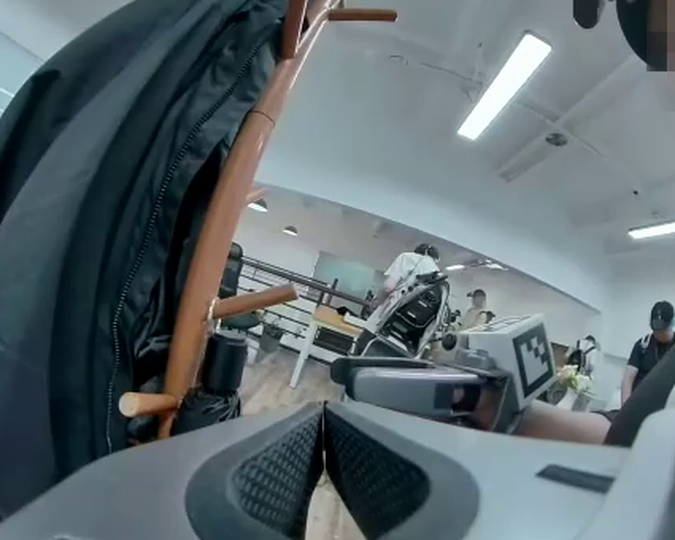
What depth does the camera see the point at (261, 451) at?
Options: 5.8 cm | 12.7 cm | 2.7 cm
5.8 cm
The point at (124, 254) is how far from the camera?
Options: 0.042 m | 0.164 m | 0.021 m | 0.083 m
0.164 m
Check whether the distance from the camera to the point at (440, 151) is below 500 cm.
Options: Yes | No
Yes
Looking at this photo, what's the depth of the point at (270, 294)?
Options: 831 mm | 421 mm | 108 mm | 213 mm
213 mm
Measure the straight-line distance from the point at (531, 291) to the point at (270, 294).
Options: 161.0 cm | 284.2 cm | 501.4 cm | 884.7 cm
501.4 cm
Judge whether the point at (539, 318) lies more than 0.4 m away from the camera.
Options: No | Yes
No
